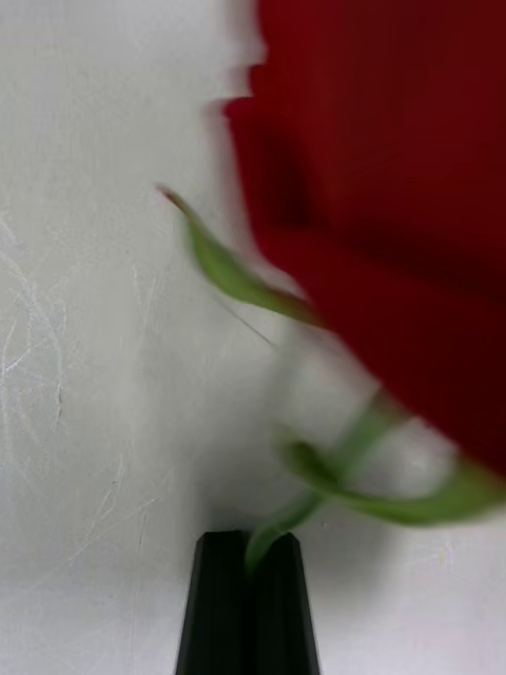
I'd like the distance from the camera to the point at (196,377). (Unit: centimeters)
8.9 cm
At what distance from the camera does the point at (205,406) appear? (Unit: centimeters)
9.1 cm
How far off is the point at (98,326) from whoever took this picture? (Unit: centimeters)
8.6 cm
How far from the point at (334,523) is the point at (221,104)? (Unit: centimeters)
9.5 cm
What is the distance between the camera and the point at (141,411)? (Unit: centimeters)
9.1 cm
Find the distance between the point at (66,201) and the camera. (Unit: centimeters)
7.9 cm
What's the as-the-crow-flies distance from the point at (205,406) to the point at (66,201)? (Unit: centimeters)
5.0 cm
